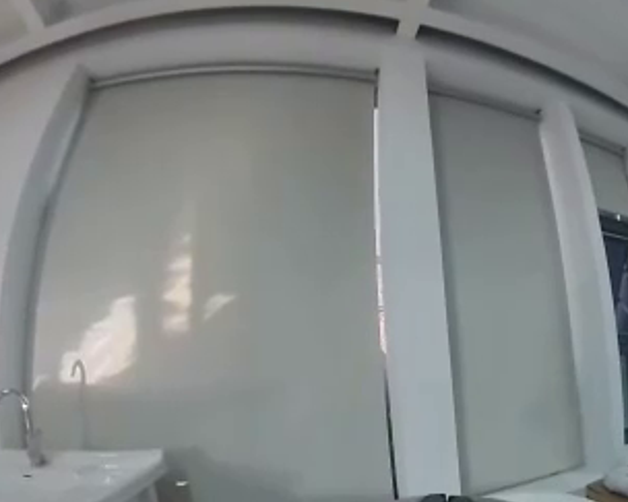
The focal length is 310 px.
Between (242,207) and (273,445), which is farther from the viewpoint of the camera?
(242,207)

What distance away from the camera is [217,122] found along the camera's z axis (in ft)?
5.316

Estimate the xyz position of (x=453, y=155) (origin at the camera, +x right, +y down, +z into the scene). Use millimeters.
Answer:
(674, -527, 1564)

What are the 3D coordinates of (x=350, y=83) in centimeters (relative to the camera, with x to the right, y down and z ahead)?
(13.8, -90.2, 173.2)

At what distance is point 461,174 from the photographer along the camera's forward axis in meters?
1.524

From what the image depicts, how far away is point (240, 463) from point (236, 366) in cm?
36.5

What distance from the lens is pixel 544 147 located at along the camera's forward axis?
1641mm

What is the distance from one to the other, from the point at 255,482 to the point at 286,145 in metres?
1.418

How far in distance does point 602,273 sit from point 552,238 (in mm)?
349

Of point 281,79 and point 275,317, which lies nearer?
point 275,317

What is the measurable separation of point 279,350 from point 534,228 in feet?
4.579

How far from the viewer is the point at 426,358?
106.3 centimetres

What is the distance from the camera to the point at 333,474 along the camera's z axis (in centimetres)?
103.8

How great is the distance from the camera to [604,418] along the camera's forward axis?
0.878 meters

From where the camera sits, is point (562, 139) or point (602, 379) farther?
point (562, 139)

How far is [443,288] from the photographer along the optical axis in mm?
1164

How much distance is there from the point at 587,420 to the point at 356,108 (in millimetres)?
2004

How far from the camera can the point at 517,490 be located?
881 mm

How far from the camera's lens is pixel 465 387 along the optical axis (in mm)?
1122

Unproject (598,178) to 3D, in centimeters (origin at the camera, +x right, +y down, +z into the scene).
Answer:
(180.3, -64.5, 160.2)

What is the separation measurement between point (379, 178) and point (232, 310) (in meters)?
0.819
